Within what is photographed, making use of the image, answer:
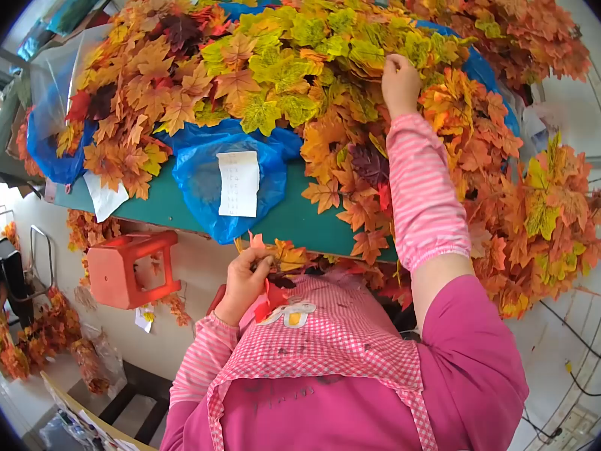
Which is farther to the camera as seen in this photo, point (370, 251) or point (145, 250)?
point (145, 250)

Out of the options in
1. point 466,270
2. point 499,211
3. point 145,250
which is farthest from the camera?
point 145,250

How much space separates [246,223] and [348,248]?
0.238 metres

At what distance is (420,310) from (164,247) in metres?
1.160

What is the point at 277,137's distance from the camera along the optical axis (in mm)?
451

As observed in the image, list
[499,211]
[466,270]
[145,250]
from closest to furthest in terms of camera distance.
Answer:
1. [466,270]
2. [499,211]
3. [145,250]

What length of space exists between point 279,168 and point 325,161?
100 millimetres

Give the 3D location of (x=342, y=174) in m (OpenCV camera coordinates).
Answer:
(0.090, -0.109, 0.485)

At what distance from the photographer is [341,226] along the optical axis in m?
0.525

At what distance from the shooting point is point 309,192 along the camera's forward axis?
0.522 metres

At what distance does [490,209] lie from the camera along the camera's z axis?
345mm

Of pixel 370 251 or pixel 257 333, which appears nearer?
pixel 257 333

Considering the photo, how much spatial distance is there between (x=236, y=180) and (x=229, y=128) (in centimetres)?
11.3

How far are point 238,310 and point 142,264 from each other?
1.270 meters

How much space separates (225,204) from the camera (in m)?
0.486

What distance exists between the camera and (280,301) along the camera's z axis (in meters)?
0.382

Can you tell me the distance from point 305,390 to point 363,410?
2.41 inches

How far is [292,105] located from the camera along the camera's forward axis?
0.418 metres

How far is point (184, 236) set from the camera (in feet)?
4.044

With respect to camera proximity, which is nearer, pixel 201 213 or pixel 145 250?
pixel 201 213

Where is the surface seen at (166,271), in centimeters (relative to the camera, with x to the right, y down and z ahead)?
(-72.2, 24.4, 107.8)

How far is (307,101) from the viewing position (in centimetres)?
42.2

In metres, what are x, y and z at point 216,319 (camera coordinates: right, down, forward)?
(-0.141, 0.156, 0.349)
